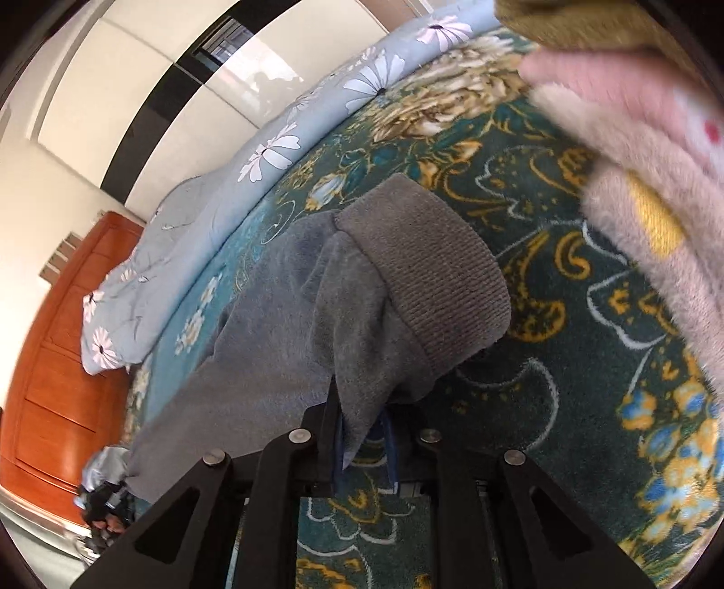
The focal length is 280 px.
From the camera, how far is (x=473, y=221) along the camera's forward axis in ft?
0.52

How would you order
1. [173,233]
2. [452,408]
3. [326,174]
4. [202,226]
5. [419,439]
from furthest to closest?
[173,233] > [202,226] > [326,174] > [452,408] > [419,439]

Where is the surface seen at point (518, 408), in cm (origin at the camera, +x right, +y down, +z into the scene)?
(7.0, 4.3, 10.2)

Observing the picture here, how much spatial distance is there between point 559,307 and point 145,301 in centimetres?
112.6

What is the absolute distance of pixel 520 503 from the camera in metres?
0.05

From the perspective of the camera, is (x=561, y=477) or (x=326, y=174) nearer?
(x=561, y=477)

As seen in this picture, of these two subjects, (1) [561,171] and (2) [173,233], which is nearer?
(1) [561,171]

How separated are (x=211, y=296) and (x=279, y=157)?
30.0 centimetres

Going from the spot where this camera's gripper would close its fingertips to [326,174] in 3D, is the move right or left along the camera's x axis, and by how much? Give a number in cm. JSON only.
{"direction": "left", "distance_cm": 4.8}

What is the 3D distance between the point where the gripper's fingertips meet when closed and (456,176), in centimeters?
16.7

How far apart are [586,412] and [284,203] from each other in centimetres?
45.4

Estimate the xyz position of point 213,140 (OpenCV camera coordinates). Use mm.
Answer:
(-939, -1092, 1360)

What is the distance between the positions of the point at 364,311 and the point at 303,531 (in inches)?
6.14

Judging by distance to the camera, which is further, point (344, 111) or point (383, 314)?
point (344, 111)

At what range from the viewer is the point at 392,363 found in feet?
0.29

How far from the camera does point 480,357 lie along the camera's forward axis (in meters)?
0.12

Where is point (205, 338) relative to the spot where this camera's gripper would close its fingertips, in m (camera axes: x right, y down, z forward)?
(-0.255, 0.010, 0.277)

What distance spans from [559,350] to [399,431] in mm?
82

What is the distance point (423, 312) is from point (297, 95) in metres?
1.85

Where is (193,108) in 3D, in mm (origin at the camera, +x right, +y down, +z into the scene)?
(-1035, -1255, 1146)

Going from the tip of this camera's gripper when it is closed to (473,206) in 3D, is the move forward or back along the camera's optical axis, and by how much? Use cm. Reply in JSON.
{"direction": "forward", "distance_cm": 3.5}

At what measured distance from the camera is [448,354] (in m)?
0.09

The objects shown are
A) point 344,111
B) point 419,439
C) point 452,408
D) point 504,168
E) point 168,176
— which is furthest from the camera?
point 168,176

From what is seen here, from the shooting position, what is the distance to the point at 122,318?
750 mm

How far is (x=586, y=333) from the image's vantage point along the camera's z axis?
94mm

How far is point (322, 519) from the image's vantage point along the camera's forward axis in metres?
0.13

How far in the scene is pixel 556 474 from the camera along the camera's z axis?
78 mm
